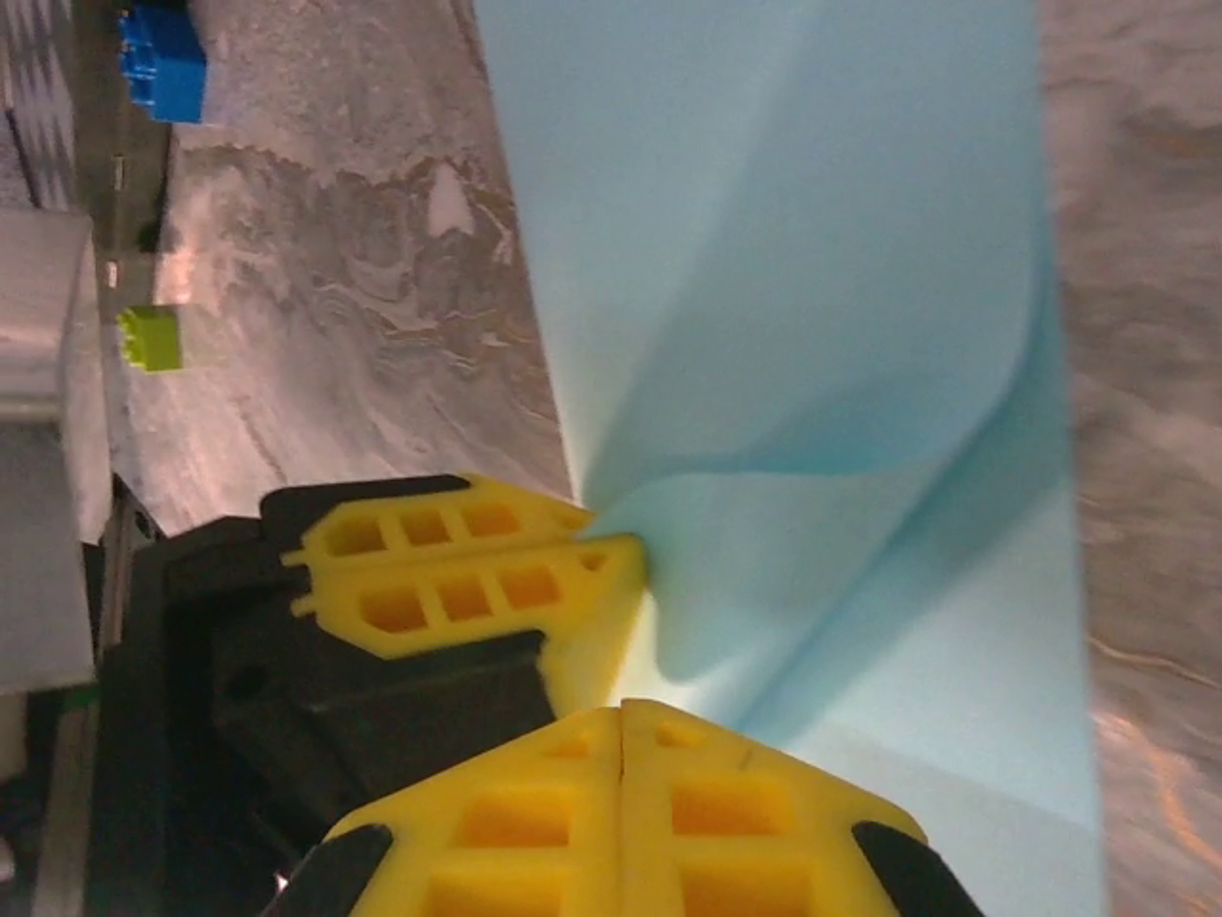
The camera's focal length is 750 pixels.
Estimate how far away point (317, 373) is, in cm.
27.5
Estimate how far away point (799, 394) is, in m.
0.120
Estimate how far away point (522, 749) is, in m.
0.079
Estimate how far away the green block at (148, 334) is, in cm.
44.5
